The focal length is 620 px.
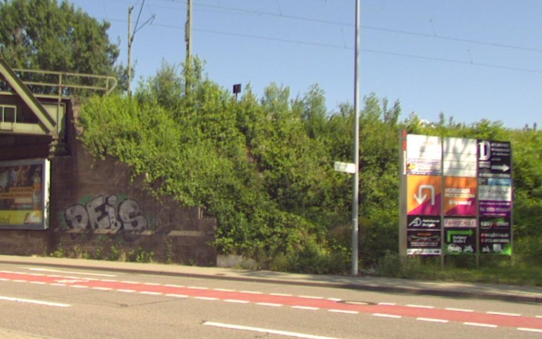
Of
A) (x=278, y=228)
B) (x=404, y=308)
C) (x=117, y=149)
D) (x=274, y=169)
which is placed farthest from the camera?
(x=274, y=169)

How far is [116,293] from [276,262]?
748cm

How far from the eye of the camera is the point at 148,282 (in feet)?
53.5

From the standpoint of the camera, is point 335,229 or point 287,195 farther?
point 287,195

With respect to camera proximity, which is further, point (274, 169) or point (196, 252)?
point (274, 169)

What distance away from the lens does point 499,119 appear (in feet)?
111

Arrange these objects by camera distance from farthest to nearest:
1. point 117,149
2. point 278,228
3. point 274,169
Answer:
point 274,169, point 117,149, point 278,228

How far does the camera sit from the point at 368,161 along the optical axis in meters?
26.6

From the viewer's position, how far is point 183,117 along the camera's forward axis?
25.5 meters

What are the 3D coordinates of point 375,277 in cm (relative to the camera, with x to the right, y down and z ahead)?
(283, 294, 1820)

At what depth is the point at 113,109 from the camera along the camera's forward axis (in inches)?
989

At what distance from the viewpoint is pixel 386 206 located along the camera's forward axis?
24687 millimetres

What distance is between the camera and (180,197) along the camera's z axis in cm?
2115

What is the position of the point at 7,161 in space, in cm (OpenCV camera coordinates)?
(-1248, -45, 2791)

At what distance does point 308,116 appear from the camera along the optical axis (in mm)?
29241

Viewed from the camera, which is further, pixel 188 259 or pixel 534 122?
pixel 534 122

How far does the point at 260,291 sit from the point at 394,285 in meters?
3.67

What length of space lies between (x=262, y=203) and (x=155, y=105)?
7331 mm

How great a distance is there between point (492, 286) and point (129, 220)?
12.1 m

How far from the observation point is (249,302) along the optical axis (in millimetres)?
12108

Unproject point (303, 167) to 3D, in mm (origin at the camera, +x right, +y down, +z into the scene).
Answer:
(1257, -83, 25969)

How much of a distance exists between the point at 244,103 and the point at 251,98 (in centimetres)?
40

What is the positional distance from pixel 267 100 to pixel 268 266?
1070 cm
